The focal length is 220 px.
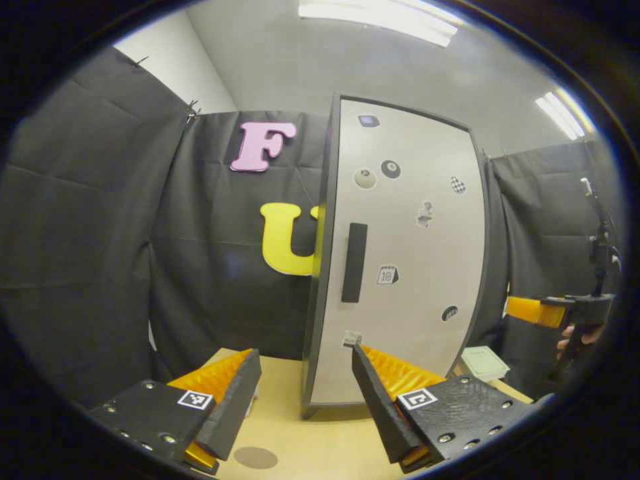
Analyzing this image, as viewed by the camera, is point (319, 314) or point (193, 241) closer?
point (319, 314)

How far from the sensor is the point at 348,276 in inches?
14.06

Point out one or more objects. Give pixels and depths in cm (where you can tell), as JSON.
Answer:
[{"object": "round dark coaster", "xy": [255, 458]}, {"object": "black vertical handle", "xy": [353, 263], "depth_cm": 35.9}, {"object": "tall grey cabinet", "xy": [407, 253], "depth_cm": 38.0}]

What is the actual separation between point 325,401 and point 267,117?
1.357m

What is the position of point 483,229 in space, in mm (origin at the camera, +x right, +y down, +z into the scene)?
(398, -30, 408)

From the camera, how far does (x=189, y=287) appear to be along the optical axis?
780 mm

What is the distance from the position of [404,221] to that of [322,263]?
0.585ft

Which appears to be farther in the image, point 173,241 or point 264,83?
point 264,83

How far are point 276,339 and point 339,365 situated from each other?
0.541 m

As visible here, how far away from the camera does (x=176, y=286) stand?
0.770 m

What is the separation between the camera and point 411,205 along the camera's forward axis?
384 mm

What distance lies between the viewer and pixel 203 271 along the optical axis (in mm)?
801

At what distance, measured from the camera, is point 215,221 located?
0.828 m

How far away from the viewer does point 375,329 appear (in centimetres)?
37.1

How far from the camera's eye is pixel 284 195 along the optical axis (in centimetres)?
89.0

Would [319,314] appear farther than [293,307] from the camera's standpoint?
No

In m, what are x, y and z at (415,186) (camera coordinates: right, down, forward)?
(0.192, -0.122, 0.387)

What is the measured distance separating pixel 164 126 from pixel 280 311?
3.933ft
